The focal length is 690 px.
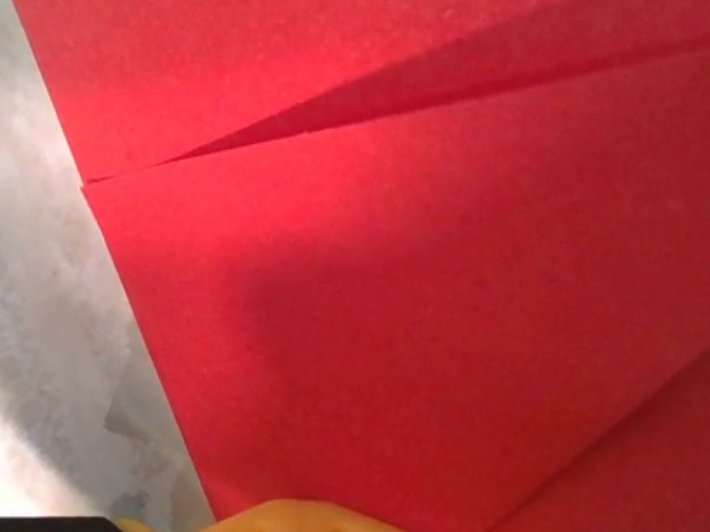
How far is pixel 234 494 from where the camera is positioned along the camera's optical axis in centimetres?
9.8

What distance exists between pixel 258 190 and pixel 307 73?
14 millimetres

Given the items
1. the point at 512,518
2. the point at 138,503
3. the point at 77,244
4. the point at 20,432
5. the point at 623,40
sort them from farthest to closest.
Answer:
1. the point at 20,432
2. the point at 138,503
3. the point at 77,244
4. the point at 512,518
5. the point at 623,40

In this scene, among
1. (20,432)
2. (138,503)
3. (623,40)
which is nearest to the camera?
(623,40)

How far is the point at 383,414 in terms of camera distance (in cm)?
7.3

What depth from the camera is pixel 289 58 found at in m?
0.06

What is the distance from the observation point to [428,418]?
69 millimetres

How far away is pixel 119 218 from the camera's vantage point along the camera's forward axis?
0.287ft

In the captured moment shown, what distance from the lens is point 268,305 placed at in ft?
0.25

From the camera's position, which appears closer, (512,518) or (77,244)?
(512,518)

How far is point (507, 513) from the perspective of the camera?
6.8 centimetres

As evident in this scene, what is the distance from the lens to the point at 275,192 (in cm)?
6.9

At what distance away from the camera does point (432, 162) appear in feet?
0.19

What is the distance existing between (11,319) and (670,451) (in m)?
0.12

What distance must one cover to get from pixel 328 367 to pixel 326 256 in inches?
0.54

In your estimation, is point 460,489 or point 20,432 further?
point 20,432

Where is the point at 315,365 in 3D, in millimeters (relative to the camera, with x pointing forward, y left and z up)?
(77, 4, -11)

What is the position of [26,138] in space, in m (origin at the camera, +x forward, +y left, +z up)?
(0.098, 0.049, 0.019)

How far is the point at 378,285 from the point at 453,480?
0.02 m

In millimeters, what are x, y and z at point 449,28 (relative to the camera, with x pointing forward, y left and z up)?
(52, -7, 18)

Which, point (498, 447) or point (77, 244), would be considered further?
point (77, 244)

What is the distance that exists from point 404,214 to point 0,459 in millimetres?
156

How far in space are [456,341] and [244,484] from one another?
4.7cm
